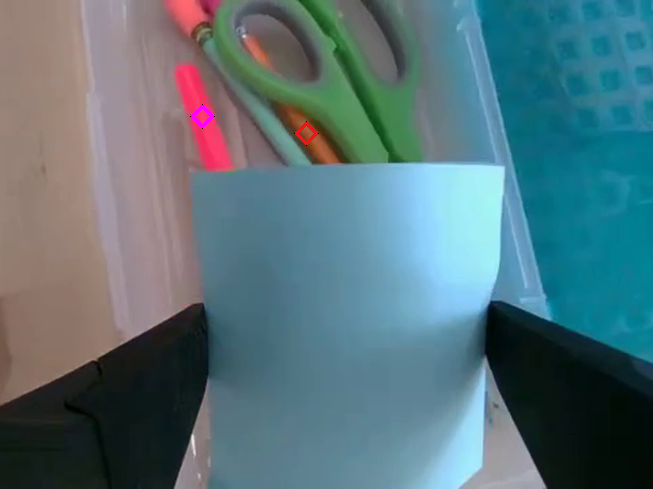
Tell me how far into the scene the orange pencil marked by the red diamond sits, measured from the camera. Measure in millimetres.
168 millimeters
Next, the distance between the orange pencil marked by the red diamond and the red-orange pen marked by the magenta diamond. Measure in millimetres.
41 millimeters
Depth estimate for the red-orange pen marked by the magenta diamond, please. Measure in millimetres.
167 millimeters
